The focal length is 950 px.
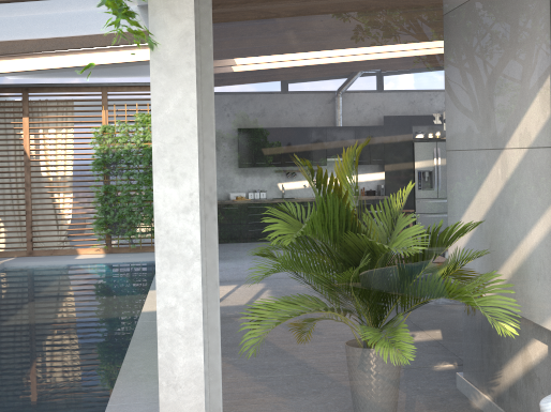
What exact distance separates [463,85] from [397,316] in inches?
45.7

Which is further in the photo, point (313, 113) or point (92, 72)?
point (92, 72)

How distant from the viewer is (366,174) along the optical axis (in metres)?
4.50

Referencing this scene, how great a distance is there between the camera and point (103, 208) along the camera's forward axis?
17539 millimetres

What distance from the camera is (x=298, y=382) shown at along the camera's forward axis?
4527 millimetres

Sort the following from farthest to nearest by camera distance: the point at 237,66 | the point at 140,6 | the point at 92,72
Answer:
the point at 92,72, the point at 140,6, the point at 237,66

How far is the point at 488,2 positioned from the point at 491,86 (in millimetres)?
405

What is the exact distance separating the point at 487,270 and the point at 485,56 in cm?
104

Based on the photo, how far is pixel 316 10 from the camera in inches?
175

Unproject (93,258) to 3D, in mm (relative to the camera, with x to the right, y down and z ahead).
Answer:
(-3182, 918, 17056)

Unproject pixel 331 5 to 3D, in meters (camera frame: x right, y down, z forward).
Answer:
(0.27, -0.95, 4.45)

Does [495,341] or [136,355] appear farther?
[136,355]

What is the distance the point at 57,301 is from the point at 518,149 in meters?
8.80

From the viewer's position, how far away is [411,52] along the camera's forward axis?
14.7ft

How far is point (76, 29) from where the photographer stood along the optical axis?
12.9 m

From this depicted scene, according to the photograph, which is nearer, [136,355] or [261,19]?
[261,19]

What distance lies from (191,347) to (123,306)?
739 cm

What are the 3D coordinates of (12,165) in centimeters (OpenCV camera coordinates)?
(-485, -76, 1800)

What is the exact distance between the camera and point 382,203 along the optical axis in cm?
452

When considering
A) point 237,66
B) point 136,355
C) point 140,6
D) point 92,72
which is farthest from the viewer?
point 92,72

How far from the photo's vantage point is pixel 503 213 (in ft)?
15.0

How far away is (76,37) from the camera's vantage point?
13.8 m

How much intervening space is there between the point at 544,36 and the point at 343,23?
99 cm
